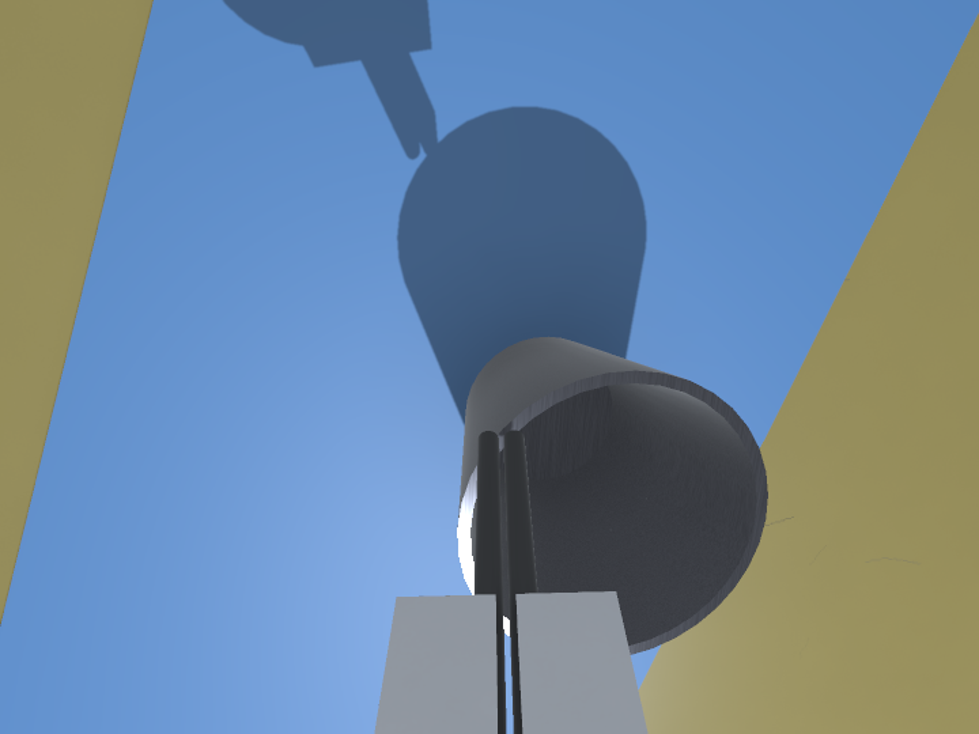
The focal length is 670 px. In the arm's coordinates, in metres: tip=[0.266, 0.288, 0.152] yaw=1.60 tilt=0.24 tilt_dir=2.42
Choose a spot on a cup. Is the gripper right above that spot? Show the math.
Cup: at (620, 483)
Going straight down, the gripper lands at: (456, 347)
Gap right in the picture ≈ 0.050 m
Gap up in the picture ≈ -0.043 m
Picture right, in the arm's axes = (cos(yaw), sin(yaw)) = (cos(1.60), sin(1.60)) = (-0.029, 1.000)
Picture up, in the arm's axes = (-sin(yaw), cos(yaw)) = (-1.000, -0.029)
Move = gap right · picture right + gap up · picture up = 0.050 · (-0.029, 1.000) + (-0.043) · (-1.000, -0.029) = (0.042, 0.051) m
Goal = tip + move = (0.266, 0.288) + (0.042, 0.051) = (0.308, 0.339) m
Length of the move = √(0.042² + 0.051²) = 0.066 m
Lined up (within 0.02 m)? 0.066 ≥ 0.02, so no
